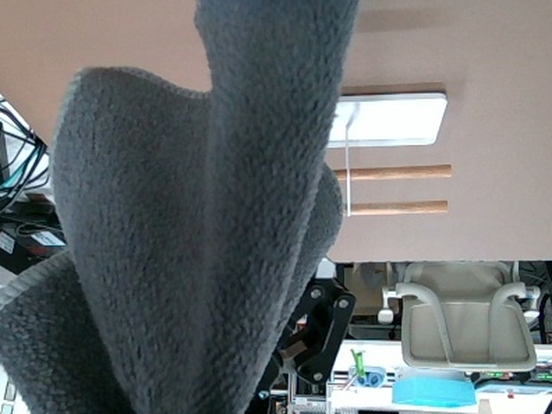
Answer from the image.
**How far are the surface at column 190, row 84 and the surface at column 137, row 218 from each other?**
20.5 inches

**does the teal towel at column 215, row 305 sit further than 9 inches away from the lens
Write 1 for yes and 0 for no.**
not in view

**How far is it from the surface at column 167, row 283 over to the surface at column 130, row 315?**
0.5 inches

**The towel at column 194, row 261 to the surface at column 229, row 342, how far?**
0.9 inches

